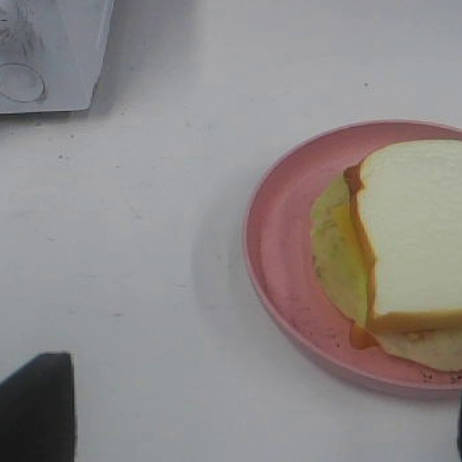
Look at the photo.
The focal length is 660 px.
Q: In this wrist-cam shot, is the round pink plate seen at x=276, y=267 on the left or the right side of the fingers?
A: Right!
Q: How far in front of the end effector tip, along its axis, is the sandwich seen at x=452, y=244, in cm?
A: 24.2 cm from the fingertips.
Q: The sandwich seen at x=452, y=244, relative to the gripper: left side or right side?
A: It's right for the sandwich seen at x=452, y=244.
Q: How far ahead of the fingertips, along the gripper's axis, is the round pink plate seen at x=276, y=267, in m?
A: 0.287 m from the fingertips.
